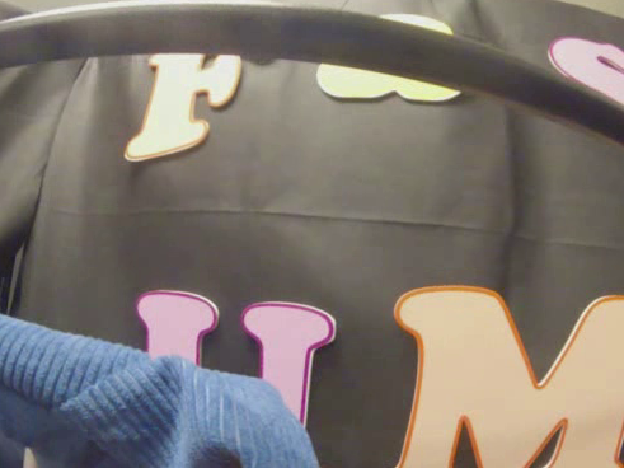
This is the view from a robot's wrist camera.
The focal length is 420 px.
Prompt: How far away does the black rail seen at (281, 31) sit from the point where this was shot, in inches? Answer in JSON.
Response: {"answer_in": 3.5}

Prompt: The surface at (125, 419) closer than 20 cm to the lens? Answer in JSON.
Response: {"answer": true}

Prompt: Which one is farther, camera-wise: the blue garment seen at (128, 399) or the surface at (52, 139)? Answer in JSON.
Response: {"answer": "surface at (52, 139)"}

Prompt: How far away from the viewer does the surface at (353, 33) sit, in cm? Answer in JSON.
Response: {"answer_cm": 9.0}

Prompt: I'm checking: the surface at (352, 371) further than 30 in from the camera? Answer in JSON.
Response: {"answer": false}

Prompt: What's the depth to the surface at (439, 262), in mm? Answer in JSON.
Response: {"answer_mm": 484}

